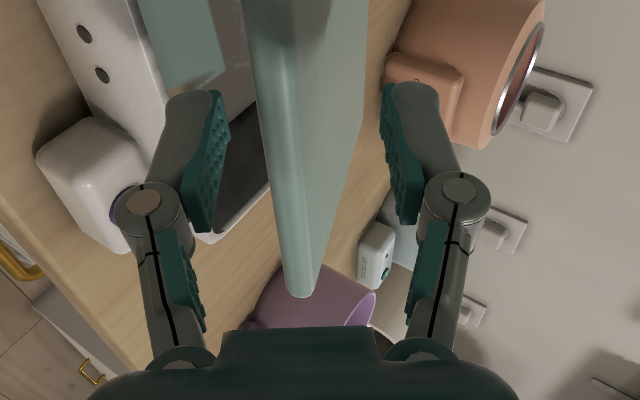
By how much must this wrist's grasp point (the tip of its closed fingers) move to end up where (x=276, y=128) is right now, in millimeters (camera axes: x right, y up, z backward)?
(-7, 2, -8)

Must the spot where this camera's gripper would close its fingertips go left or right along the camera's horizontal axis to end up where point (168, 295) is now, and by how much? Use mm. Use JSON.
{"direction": "left", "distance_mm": 22}

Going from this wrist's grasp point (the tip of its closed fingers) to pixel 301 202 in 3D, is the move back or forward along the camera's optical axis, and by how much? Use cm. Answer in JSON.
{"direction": "forward", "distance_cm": 3.2}

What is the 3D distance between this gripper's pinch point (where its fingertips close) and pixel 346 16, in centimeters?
6.9

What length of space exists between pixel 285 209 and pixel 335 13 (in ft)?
0.206

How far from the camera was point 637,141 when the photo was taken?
56.2 cm

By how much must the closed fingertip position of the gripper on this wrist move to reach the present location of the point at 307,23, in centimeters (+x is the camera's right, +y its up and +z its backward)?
(0.1, 2.7, 0.1)

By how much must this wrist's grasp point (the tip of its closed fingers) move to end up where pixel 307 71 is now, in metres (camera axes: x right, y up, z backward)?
(0.001, 0.017, -0.007)

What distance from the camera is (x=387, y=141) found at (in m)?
0.115

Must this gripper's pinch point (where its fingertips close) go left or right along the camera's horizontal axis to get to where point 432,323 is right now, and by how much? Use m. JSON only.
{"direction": "right", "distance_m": 0.023}

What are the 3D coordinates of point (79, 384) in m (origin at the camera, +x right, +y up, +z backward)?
(-0.737, -0.566, -1.476)

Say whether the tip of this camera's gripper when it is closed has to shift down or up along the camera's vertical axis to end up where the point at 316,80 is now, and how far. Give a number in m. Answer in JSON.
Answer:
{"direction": "up", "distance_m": 0.018}

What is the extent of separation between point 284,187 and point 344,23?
6.4 centimetres

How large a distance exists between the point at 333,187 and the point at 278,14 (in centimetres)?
10.6

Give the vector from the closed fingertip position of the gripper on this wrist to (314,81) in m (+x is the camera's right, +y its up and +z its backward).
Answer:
(0.002, 0.017, -0.017)

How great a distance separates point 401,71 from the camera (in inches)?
16.20

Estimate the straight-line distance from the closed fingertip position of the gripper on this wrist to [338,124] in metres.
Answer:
0.071

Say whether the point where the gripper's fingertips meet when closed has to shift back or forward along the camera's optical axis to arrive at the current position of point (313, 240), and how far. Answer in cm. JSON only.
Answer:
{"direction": "forward", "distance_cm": 5.7}

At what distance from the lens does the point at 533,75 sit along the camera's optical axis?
0.572 m

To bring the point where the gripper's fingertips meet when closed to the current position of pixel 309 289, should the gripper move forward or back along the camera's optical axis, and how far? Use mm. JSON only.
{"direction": "forward", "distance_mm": 73}
